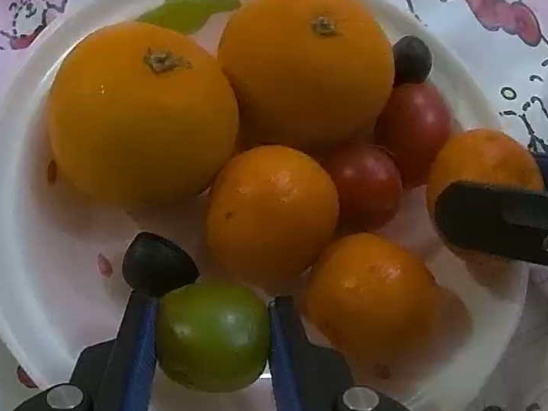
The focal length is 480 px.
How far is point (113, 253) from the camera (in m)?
0.157
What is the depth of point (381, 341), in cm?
12.4
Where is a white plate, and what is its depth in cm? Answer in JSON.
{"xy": [8, 234], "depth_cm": 13.6}
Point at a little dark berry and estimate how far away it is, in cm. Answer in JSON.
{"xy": [158, 266], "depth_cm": 14.1}
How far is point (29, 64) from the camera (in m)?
0.156
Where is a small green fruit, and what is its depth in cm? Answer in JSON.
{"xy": [213, 335], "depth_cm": 10.7}
